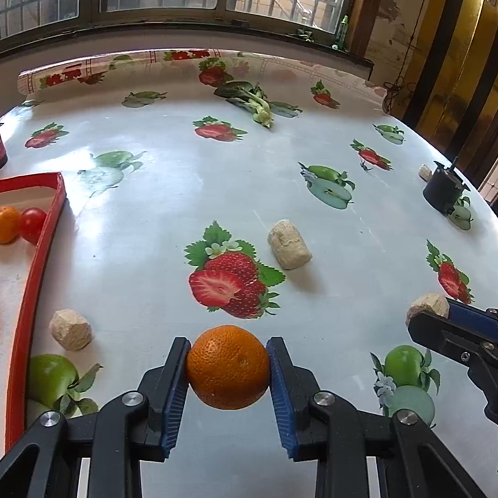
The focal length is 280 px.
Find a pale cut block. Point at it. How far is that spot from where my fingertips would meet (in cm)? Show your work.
Where the fingertips would meet: pixel (226, 346), depth ~ 13.1 cm
Pale cut block: pixel (286, 242), depth ~ 21.4 cm
Ahead = object depth - fingertip depth = 21.4 - 13.1 = 8.3 cm
Right of the fingertips ~ 4.6 cm
Down from the fingertips ~ -5.8 cm
Total distance = sqrt(ahead**2 + right**2 + down**2) = sqrt(8.3**2 + 4.6**2 + (-5.8)**2) = 11.1 cm
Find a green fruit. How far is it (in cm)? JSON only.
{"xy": [402, 365], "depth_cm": 18.5}
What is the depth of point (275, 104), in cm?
47.6
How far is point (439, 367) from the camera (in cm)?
18.6
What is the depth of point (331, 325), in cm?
20.1
